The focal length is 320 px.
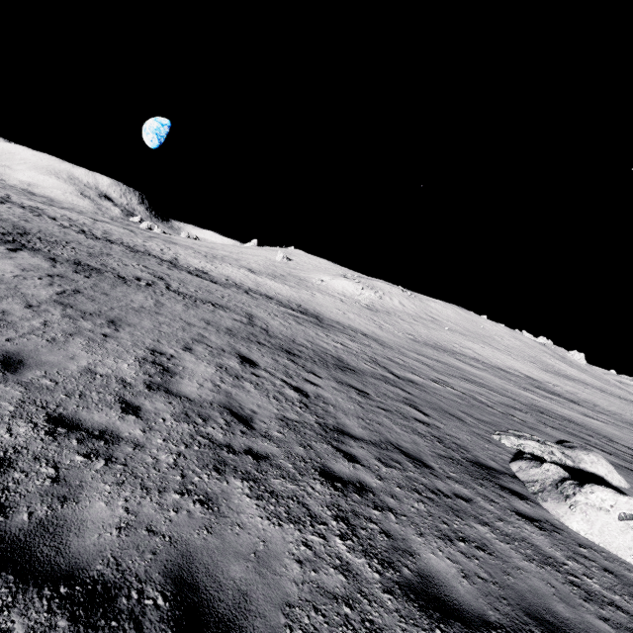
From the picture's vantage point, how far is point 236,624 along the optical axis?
2.62 m

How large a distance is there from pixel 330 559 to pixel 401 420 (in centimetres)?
648

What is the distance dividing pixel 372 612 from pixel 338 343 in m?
16.7

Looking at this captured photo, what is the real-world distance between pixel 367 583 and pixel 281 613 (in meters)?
1.12

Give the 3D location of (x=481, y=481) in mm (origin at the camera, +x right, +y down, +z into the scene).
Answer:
(3770, 3770, 7246)

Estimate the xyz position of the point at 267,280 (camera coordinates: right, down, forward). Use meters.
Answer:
(-7.14, -5.27, 46.19)

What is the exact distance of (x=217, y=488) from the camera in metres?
4.21

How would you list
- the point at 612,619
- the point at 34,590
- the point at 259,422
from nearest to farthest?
the point at 34,590 < the point at 612,619 < the point at 259,422

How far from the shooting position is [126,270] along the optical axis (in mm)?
19516

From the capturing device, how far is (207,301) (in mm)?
18672

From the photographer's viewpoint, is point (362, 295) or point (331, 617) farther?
point (362, 295)

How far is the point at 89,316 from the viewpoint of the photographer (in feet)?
31.2

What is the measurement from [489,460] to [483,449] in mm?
758

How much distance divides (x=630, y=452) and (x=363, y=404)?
17.8 meters

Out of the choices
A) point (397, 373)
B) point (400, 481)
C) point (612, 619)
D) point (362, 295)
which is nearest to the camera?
point (612, 619)

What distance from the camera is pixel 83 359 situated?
22.1ft

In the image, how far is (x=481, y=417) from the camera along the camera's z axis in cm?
1344

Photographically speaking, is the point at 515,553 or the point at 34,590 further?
the point at 515,553

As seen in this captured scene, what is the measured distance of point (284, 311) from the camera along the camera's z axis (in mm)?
26250

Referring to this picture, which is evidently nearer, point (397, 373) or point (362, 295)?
point (397, 373)

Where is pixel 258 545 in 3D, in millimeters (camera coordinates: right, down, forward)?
(-642, 2542, 3514)

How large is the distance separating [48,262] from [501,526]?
19059 millimetres

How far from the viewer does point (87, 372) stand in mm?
6266
